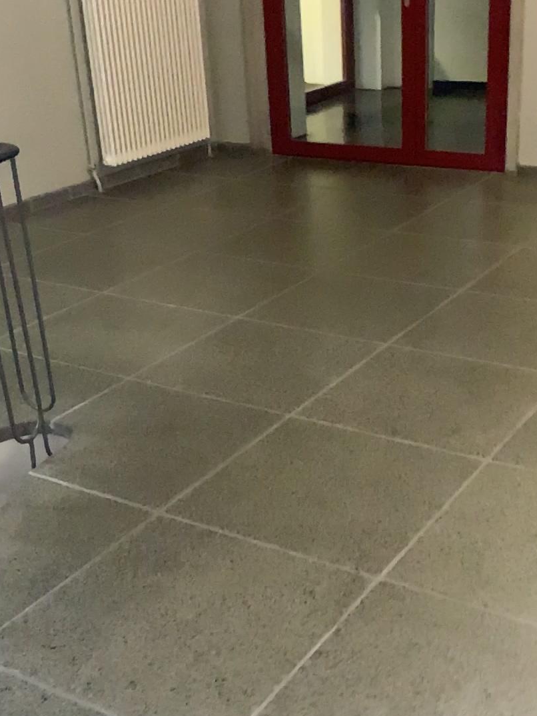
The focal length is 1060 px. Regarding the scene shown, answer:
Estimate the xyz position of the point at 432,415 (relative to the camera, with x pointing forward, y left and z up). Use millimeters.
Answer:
(3351, -524, -181)

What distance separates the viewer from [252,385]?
12.0ft

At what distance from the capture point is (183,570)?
265cm

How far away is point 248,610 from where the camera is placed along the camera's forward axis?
8.12ft

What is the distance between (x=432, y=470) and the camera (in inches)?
119

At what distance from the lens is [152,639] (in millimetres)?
2395

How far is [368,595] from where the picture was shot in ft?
8.17

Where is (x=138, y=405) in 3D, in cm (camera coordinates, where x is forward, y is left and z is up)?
(354, 43, -16)

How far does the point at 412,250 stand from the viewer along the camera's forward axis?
4.96 metres

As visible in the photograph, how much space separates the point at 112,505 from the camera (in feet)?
9.70

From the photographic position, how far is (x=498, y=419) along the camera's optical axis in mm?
3285

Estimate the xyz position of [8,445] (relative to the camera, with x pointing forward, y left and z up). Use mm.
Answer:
(3292, 799, -268)
